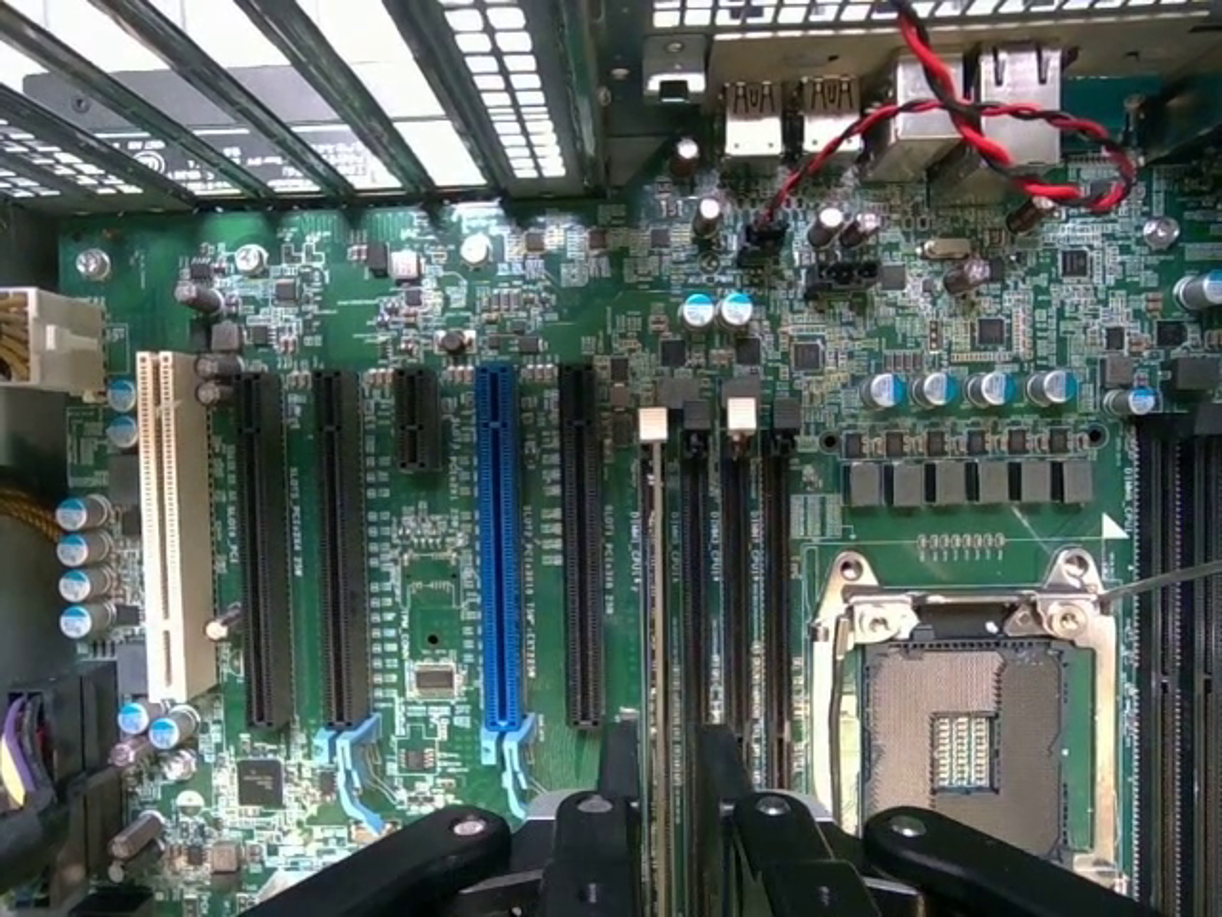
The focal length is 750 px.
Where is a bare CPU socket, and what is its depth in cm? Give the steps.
Pixel: (965, 717)
Endpoints: (863, 747), (1060, 747)
Size in the image = 1060 - 863 = 197 px
Real size ~ 5.0 cm
Depth = focal length * real size / size in the image = 750 * 5.0 / 197 = 19.0 cm
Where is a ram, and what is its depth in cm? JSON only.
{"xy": [655, 575], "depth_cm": 19.1}
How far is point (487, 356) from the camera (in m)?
0.193
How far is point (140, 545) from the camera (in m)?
0.195
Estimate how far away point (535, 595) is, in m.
0.194
